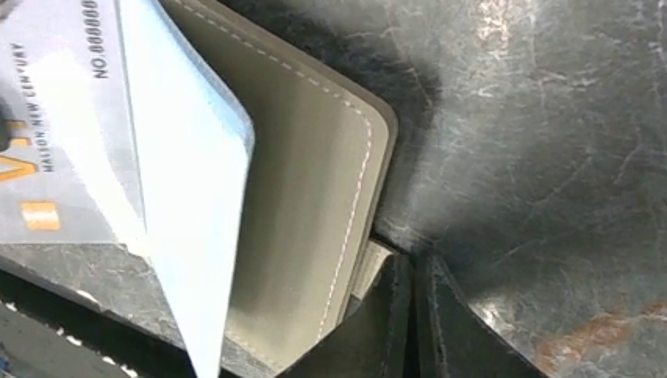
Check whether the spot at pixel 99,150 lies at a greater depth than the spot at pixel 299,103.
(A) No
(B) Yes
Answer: B
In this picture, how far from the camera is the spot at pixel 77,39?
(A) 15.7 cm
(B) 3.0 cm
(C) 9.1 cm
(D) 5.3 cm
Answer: A
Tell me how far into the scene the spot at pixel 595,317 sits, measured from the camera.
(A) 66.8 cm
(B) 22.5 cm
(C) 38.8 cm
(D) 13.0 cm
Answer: D
